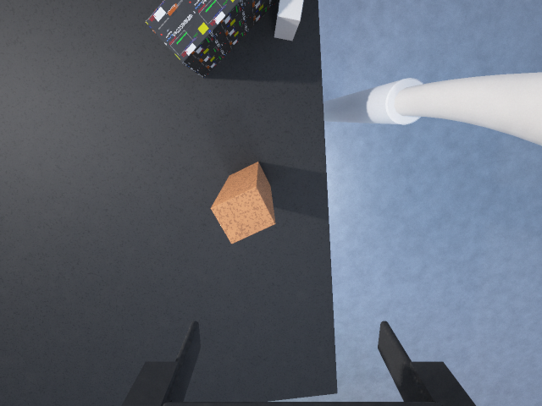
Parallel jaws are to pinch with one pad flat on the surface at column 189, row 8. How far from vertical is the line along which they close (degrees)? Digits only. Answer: 0
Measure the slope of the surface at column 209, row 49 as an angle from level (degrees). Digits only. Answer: 90
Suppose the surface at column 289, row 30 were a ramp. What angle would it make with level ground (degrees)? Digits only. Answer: 90
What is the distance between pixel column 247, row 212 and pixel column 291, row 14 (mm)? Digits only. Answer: 313
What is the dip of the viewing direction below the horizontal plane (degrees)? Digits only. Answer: 72
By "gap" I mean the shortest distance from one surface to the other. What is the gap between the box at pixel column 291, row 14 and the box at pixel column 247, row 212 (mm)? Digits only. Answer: 244
